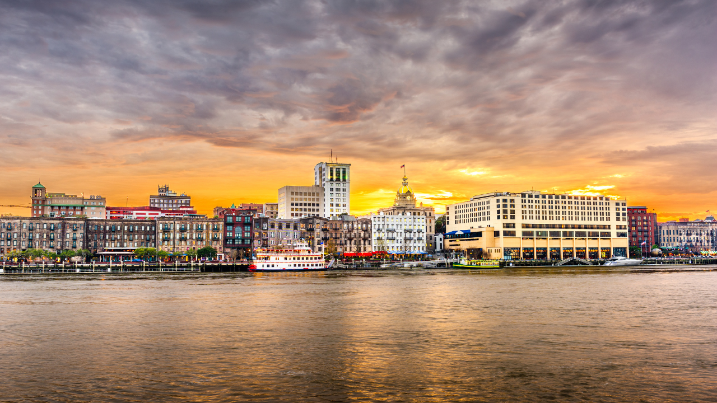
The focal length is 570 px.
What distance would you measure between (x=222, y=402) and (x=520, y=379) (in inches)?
543

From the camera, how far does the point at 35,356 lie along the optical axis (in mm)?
32781

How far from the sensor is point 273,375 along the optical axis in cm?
2809

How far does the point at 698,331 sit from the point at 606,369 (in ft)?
52.1

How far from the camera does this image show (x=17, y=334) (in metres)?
40.7

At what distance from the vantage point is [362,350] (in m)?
34.3

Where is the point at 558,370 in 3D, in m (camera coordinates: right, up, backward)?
(10.07, -8.49, -28.47)

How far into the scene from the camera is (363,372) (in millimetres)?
28547

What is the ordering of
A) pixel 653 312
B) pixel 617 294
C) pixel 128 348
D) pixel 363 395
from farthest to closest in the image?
pixel 617 294 → pixel 653 312 → pixel 128 348 → pixel 363 395

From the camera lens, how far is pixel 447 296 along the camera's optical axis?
229ft

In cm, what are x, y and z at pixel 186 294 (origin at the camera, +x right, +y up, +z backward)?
(-2257, -1219, -7444)

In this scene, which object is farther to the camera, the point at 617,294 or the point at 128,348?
the point at 617,294

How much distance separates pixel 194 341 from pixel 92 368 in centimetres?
845

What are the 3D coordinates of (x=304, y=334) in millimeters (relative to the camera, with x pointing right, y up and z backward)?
(-3813, -9424, -39938)

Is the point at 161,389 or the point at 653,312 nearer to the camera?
the point at 161,389

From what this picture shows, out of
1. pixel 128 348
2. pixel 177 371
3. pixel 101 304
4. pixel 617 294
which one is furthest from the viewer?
pixel 617 294

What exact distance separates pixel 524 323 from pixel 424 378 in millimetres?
19724

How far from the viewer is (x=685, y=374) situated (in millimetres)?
27469

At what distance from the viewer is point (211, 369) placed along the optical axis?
96.6ft

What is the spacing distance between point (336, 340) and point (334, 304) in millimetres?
22375

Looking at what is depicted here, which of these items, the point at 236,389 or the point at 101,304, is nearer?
the point at 236,389

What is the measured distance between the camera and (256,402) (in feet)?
77.2

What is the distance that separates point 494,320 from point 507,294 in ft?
87.2
